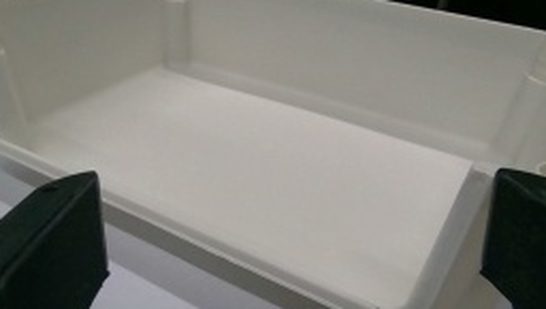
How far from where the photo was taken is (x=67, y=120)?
0.299 m

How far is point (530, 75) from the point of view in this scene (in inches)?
11.19

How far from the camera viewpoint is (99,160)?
0.867 feet

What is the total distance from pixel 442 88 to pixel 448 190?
7.7 centimetres

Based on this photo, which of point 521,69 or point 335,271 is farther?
point 521,69

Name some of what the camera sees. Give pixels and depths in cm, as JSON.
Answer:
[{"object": "white tray", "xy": [487, 77], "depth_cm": 29.9}]

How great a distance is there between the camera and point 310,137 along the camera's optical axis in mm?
312

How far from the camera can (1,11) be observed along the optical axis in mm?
252

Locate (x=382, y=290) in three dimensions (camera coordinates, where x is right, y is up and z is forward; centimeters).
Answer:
(4.8, -5.9, 20.3)

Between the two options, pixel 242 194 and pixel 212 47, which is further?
pixel 212 47

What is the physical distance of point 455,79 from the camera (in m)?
0.308

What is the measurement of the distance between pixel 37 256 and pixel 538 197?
0.276 feet

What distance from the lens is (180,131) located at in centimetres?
30.2

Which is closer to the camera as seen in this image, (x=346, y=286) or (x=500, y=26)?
(x=346, y=286)

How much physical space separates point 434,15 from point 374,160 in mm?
100

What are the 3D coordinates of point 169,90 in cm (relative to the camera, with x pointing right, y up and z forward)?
(-8.0, 4.9, 35.3)

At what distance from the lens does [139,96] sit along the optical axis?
0.338 m

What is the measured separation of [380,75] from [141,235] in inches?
7.92
